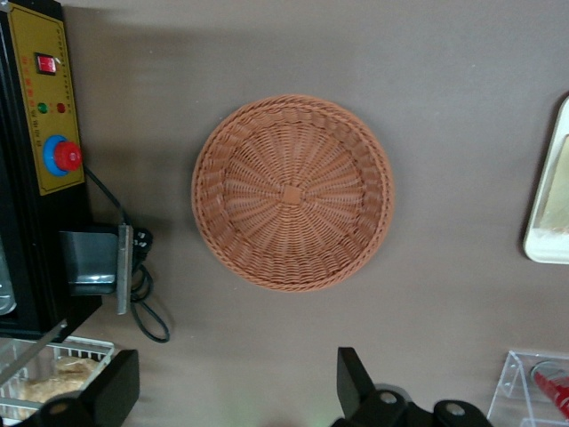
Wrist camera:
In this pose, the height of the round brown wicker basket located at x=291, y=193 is 2.3 inches.
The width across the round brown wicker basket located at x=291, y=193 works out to 11.4 inches.
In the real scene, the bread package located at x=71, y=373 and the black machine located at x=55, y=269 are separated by 10.9 inches, point to point.
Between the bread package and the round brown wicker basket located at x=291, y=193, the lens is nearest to the round brown wicker basket.
